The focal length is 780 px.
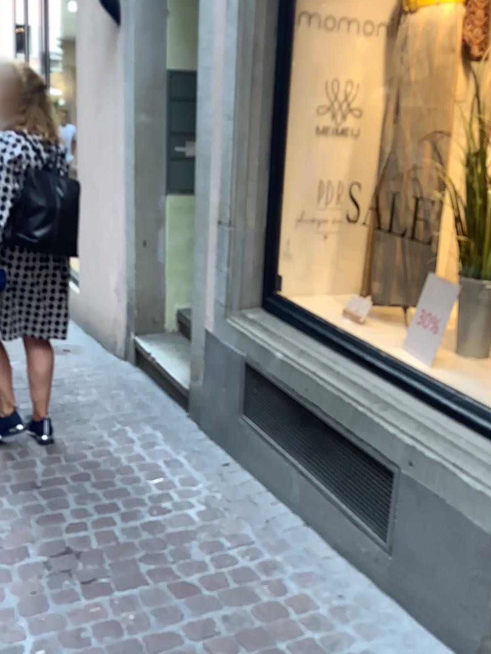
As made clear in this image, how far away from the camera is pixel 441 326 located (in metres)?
3.06

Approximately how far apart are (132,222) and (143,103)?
2.23 ft

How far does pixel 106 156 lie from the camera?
4.85m

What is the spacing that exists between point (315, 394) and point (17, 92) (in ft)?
5.62

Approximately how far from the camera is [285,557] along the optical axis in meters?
2.64

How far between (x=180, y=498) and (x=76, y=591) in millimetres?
720

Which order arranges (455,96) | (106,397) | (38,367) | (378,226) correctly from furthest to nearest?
(106,397) > (38,367) > (378,226) > (455,96)

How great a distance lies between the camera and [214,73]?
320 centimetres

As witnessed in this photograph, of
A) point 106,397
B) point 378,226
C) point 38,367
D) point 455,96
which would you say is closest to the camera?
point 455,96

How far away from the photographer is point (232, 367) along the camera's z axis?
11.1ft

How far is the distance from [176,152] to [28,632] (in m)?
3.06

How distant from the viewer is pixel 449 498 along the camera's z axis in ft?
6.89

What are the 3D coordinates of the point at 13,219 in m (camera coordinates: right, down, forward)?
(-0.94, -0.43, 3.21)

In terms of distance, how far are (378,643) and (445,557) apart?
31cm

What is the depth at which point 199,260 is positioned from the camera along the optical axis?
3.69 meters

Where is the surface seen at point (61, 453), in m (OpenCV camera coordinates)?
(-0.81, 0.56, 3.48)

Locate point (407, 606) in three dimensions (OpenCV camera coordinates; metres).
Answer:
(0.49, 0.84, 2.31)

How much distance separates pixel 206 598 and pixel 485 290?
1.41 meters

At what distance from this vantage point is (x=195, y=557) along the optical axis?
8.67 ft

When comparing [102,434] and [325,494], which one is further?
[102,434]

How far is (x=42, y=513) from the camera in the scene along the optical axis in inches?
116

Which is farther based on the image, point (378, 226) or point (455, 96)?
point (378, 226)

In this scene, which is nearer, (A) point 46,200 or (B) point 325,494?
(B) point 325,494
